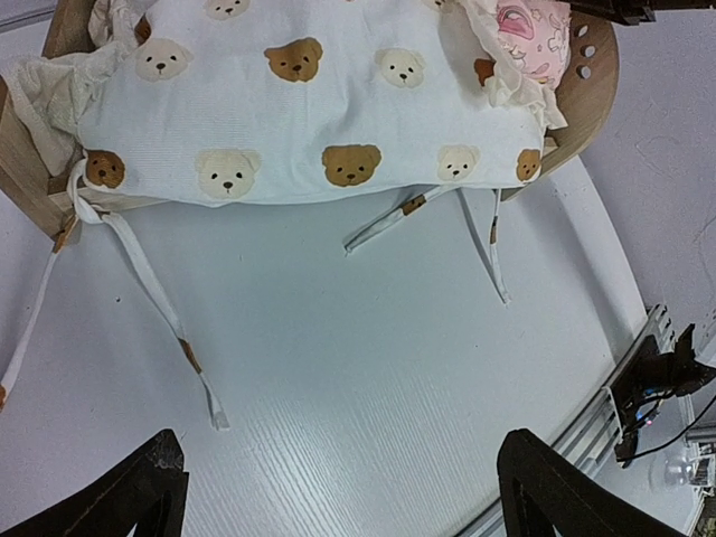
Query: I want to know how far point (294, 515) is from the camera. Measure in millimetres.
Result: 264
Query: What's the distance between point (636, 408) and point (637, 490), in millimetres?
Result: 149
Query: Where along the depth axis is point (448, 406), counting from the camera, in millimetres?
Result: 349
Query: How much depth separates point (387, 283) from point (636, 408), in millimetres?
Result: 86
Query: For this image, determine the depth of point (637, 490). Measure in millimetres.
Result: 421
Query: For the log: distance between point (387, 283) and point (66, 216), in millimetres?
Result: 285
